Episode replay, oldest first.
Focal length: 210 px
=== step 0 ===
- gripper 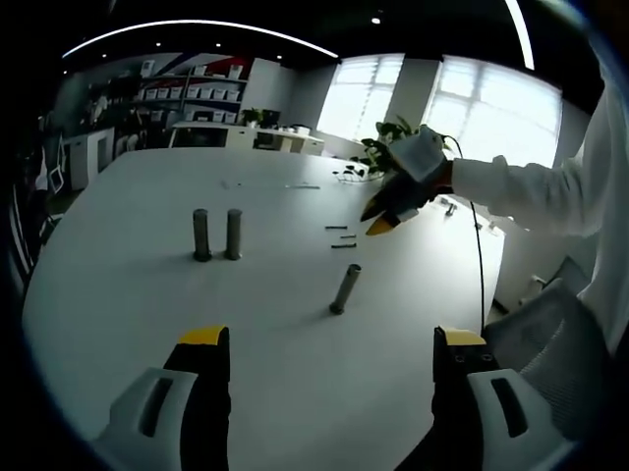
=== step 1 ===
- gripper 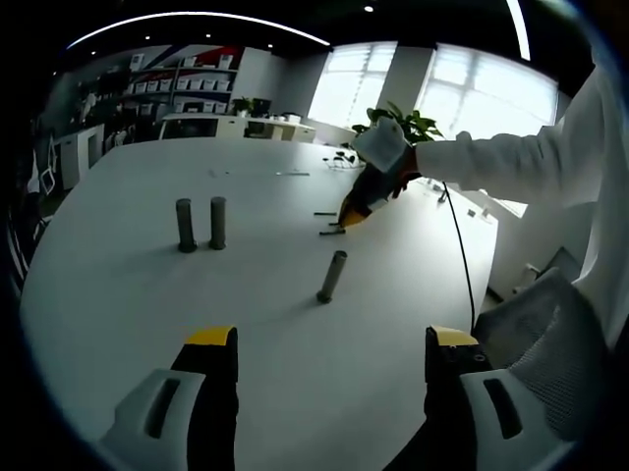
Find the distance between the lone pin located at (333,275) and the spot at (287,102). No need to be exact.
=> 5.5 meters.
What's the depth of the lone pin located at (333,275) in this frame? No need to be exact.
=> 0.2 meters.
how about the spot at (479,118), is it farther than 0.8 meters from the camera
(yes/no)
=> Yes.
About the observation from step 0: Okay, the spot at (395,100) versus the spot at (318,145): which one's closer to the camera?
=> The spot at (395,100).
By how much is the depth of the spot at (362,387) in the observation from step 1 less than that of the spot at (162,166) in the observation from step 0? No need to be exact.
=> 0.3 meters.
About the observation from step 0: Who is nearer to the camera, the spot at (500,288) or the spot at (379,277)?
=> The spot at (379,277).
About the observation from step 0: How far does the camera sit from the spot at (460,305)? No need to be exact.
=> 0.3 meters.
